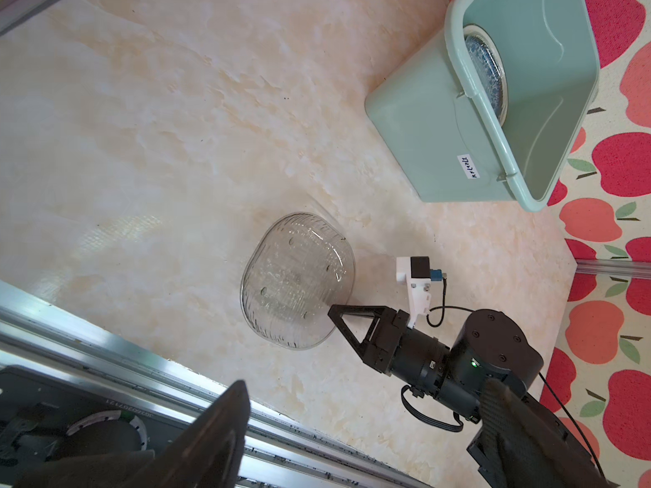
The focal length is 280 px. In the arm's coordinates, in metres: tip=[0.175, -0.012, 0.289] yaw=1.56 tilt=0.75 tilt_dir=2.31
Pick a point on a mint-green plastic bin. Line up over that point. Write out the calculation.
Mint-green plastic bin: pixel (465, 158)
Where the gripper would land: (228, 285)
Error right in the image ≈ 0.262 m
Error up in the image ≈ 0.148 m
Image right, in the arm's axes = (cos(yaw), sin(yaw)) = (cos(1.56), sin(1.56)) = (0.011, 1.000)
Image up, in the arm's axes = (-sin(yaw), cos(yaw)) = (-1.000, 0.011)
Move = error right * image right + error up * image up = 0.262 * (0.011, 1.000) + 0.148 * (-1.000, 0.011) = (-0.145, 0.264) m
Target = tip + move = (0.175, -0.012) + (-0.145, 0.264) = (0.030, 0.252) m
Distance to move = sqrt((-0.145)^2 + 0.264^2) = 0.301 m
Already lined up (within 0.02 m)? 0.301 >= 0.02, so no
